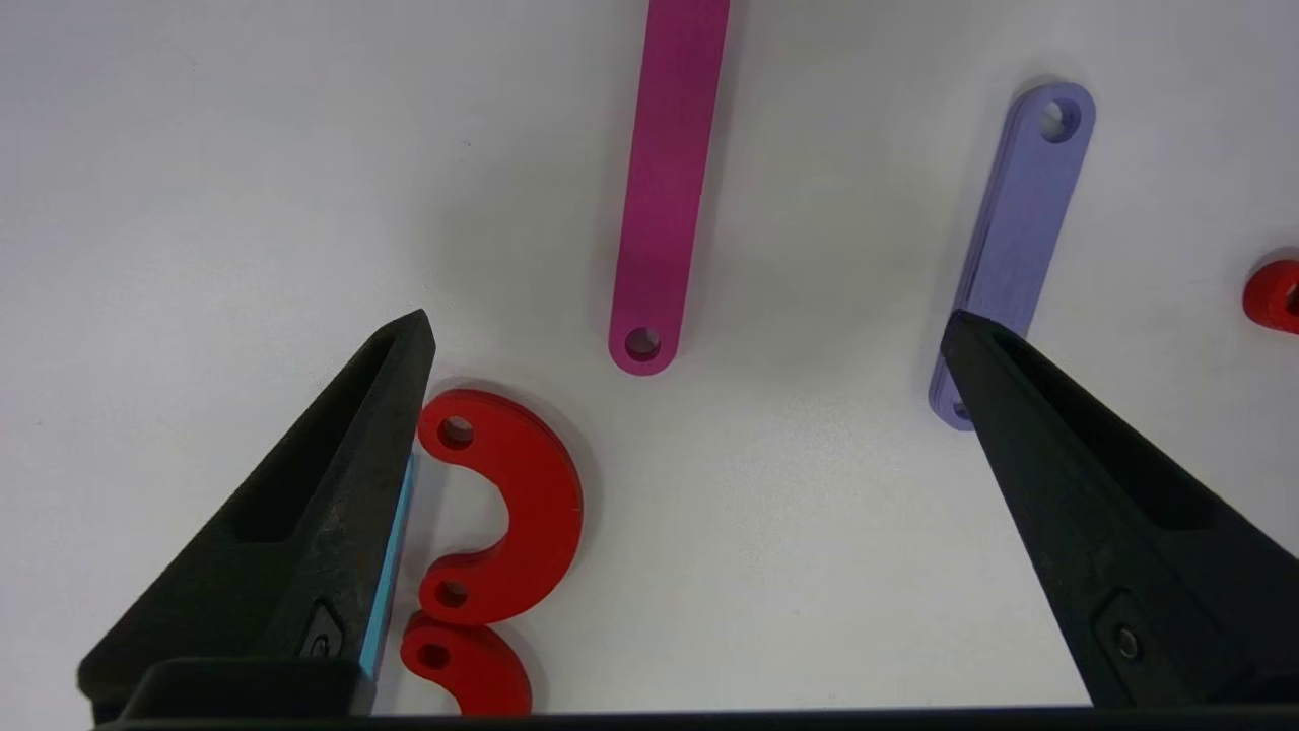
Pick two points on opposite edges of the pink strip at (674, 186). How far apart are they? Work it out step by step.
Physical span ≈ 1.8 cm
Edge pixels: (628, 180), (701, 190)
Span in the image = sqrt((701 - 628)^2 + (190 - 180)^2) = 74 px
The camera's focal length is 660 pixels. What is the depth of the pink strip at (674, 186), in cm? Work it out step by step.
Depth = focal length * physical span / span in the image = 660 * 1.8 / 74 = 16.1 cm
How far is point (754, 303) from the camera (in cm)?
17.3
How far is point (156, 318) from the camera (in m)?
0.174
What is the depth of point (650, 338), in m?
0.174
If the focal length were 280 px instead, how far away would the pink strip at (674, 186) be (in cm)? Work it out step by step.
Depth = focal length * physical span / span in the image = 280 * 1.8 / 74 = 6.8 cm
